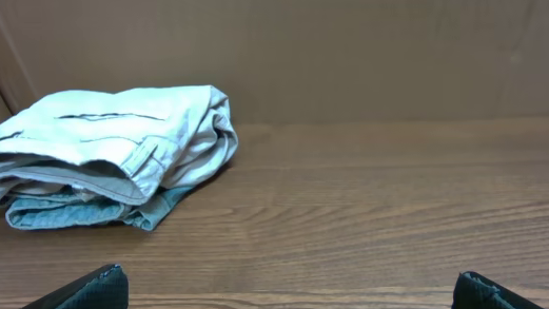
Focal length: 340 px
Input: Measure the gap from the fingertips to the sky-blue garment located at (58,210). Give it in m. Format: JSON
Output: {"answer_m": 0.382}
